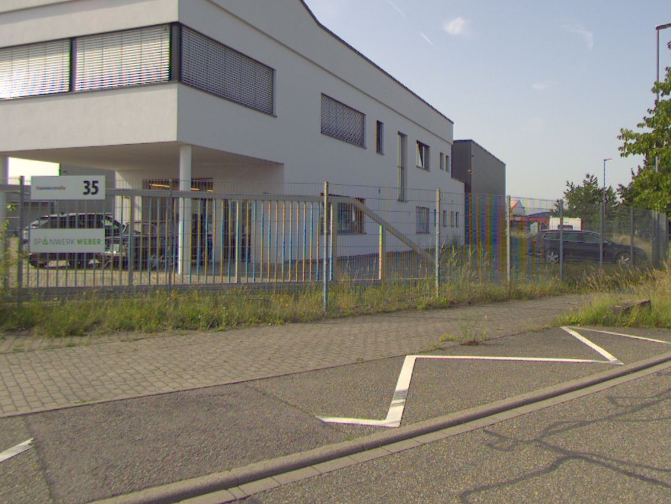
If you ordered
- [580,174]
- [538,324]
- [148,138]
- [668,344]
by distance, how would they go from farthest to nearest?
[580,174] > [148,138] > [538,324] > [668,344]

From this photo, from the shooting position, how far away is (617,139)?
41.8 feet

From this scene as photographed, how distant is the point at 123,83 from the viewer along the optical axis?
55.2ft

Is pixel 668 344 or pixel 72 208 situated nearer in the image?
pixel 668 344

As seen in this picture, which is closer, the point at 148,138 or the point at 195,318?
the point at 195,318

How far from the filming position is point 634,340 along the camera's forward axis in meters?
8.15

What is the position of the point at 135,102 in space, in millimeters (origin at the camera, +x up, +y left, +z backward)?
(3885, 5385, -16716)

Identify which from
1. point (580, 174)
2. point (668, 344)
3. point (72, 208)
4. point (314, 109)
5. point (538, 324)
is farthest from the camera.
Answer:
point (580, 174)

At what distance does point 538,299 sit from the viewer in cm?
1197

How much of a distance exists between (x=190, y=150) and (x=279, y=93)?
4199mm

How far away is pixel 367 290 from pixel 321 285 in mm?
1492

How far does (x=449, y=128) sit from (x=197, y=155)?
29.1m

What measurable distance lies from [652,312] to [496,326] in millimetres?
2965

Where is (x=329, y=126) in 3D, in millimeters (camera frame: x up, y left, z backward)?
(5049, 248, -26072)

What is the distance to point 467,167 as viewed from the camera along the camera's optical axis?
166 feet

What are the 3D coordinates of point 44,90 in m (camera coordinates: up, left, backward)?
(4.52, 8.48, -18.10)

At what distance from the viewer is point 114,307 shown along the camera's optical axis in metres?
9.14

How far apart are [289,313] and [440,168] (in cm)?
3615

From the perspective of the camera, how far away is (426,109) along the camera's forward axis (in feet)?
131

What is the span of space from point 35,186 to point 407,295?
6.47 metres

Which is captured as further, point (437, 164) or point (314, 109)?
point (437, 164)

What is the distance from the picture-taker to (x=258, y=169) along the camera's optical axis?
73.1 ft

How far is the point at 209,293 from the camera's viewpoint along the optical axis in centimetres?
1112
